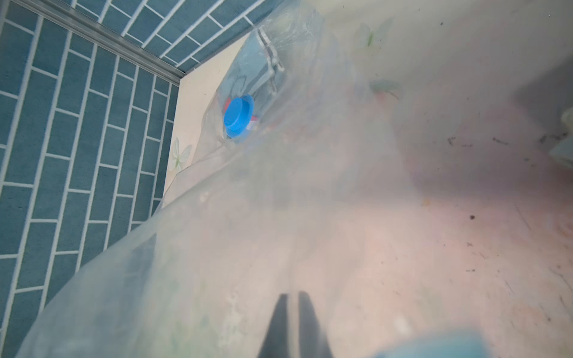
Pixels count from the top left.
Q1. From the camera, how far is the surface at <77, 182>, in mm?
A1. 451

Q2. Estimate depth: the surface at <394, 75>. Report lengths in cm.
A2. 22.0

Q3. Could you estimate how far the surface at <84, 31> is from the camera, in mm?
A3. 463

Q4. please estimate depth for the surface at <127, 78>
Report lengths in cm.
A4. 53.0

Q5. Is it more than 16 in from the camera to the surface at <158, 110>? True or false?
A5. True.

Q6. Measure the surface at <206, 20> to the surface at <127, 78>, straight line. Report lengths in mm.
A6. 267

